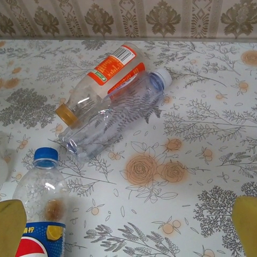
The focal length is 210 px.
The axial distance from the jaws to the blue-capped bottle at 42,198 is 5 inches.
The left-right offset of the blue-capped bottle at 42,198 with respect to the end effector is 4 inches to the left.
